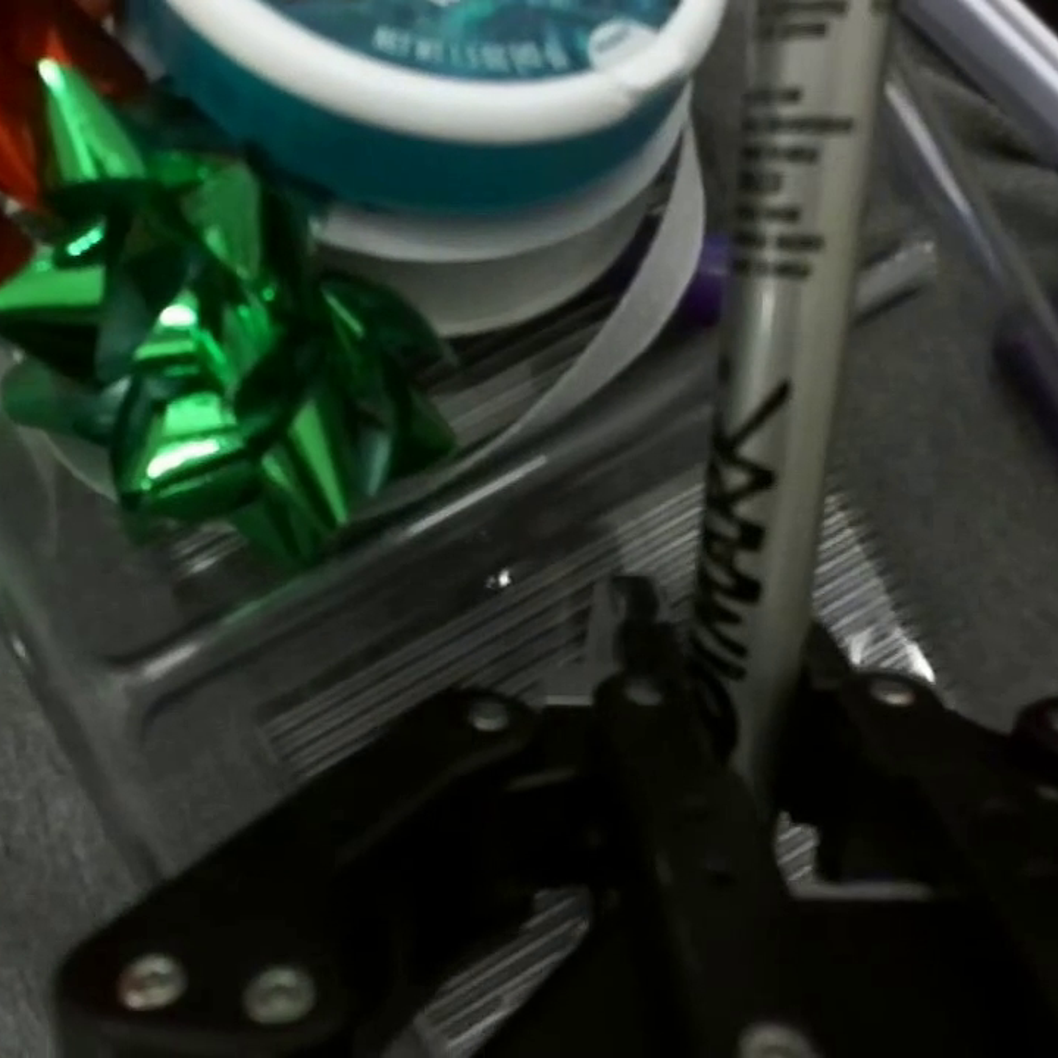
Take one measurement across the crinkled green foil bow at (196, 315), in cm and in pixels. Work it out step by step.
True size ≈ 4.1 cm
Endpoints: (85, 440), (296, 203)
Apparent size = √((296 - 85)² + (440 - 203)²) = 317 px
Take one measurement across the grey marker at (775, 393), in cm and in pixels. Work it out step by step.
True size ≈ 1.2 cm
Endpoints: (722, 387), (834, 401)
Apparent size = √((834 - 722)² + (401 - 387)²) = 113 px
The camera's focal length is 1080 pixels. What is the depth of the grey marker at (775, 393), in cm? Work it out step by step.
Distance = focal length · true size / apparent size = 1080 · 1.2 / 113 = 11.5 cm
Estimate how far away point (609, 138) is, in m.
0.132
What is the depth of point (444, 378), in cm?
17.9
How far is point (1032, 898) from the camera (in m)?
0.086
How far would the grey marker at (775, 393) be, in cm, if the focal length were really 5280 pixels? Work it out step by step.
Distance = focal length · true size / apparent size = 5280 · 1.2 / 113 = 56.1 cm
